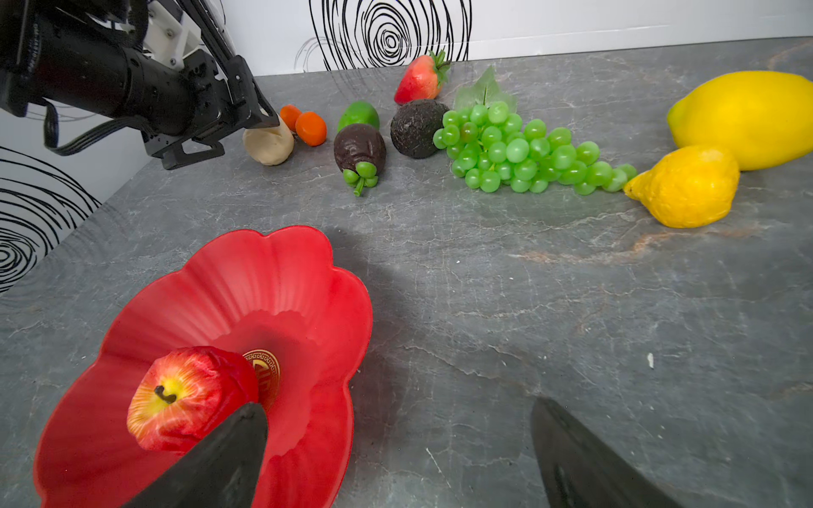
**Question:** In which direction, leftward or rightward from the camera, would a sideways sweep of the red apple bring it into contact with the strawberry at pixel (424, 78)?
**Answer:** Rightward.

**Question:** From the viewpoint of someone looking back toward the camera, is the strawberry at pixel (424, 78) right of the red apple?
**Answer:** No.

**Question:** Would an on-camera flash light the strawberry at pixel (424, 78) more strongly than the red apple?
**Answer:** No.

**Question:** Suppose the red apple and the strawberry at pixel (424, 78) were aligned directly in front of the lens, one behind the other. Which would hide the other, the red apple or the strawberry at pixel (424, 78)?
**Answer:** The red apple.

